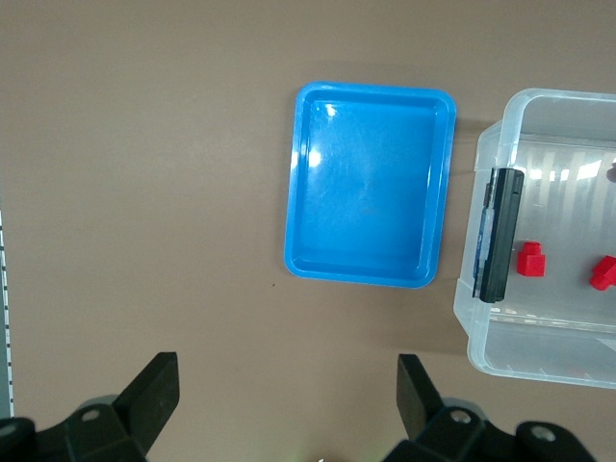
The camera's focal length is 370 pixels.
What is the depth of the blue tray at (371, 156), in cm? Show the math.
True span: about 33.1 cm
Opposite edges: (359, 282), (378, 85)
Span in pixels = sqrt((378 - 359)^2 + (282 - 85)^2) = 198 px
Depth = focal length * true span / span in pixels = 370 * 33.1 / 198 = 61.9 cm
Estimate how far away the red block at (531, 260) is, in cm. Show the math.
True span: about 5.8 cm
Opposite edges: (531, 242), (531, 276)
Span in pixels = 276 - 242 = 34 px
Depth = focal length * true span / span in pixels = 370 * 5.8 / 34 = 63.1 cm
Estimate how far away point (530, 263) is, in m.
0.62
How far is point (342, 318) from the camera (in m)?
0.69
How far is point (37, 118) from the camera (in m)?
0.68
